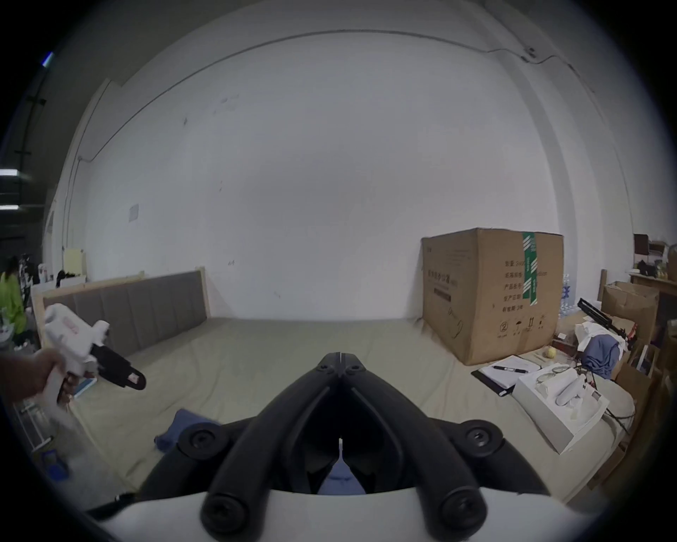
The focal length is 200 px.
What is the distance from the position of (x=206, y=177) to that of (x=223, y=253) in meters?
0.627

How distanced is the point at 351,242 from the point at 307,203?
36.7cm

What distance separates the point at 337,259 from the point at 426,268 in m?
0.530

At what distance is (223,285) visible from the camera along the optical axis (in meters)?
1.277

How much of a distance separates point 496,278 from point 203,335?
4.587 ft

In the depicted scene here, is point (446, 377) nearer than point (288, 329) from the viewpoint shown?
Yes

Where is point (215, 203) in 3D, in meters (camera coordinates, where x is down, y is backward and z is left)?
(-0.490, -1.224, 0.883)

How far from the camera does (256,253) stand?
1.237 metres

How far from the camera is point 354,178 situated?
45.25 inches

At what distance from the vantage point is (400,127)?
108.5cm

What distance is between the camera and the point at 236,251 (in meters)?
1.247

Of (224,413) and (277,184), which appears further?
(277,184)

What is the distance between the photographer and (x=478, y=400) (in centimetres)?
39.5

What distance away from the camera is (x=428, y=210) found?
1133 millimetres

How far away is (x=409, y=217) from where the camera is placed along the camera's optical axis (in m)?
1.148

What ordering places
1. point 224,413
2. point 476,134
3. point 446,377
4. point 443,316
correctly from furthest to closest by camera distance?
point 476,134
point 443,316
point 446,377
point 224,413

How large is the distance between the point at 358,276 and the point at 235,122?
152.3cm

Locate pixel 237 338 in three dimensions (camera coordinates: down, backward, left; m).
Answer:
(0.351, -0.931, 0.528)

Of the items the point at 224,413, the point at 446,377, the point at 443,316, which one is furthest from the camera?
the point at 443,316

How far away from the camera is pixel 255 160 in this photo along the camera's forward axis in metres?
1.178

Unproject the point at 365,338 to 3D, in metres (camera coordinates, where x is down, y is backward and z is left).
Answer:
(0.324, -0.922, -0.132)

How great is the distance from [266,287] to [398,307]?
0.861 meters

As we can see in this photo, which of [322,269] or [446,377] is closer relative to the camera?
[446,377]
